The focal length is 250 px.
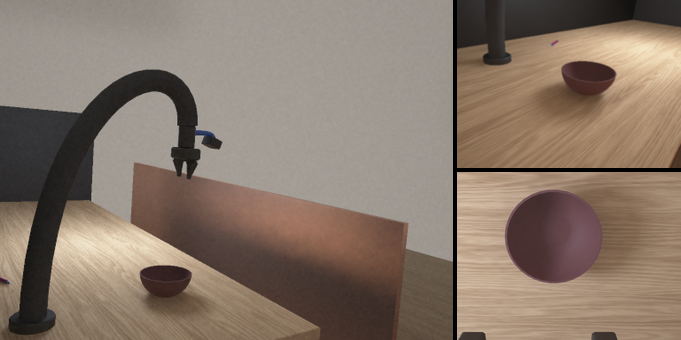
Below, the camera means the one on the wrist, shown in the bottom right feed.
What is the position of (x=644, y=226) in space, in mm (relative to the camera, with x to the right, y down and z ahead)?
(121, -47, 409)

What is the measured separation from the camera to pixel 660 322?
1.562 ft

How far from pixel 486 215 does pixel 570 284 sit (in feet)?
0.59

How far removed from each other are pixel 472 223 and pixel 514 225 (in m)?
0.08

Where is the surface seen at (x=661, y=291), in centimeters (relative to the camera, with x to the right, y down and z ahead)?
(16.4, 6.2, 45.2)

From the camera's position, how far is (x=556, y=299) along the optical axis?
1.480ft

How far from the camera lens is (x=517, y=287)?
440mm

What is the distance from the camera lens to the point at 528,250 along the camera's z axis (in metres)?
0.40

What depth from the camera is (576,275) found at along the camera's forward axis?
37.7 cm

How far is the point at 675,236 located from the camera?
41.7cm

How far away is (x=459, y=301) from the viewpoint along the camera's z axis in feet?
1.46

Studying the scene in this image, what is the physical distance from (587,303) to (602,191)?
198 millimetres

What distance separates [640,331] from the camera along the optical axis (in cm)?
48.2

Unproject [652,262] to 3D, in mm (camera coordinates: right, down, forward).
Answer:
(141, 12, 432)

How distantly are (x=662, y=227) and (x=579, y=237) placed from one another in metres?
0.14

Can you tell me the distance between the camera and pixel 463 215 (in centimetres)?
39.1
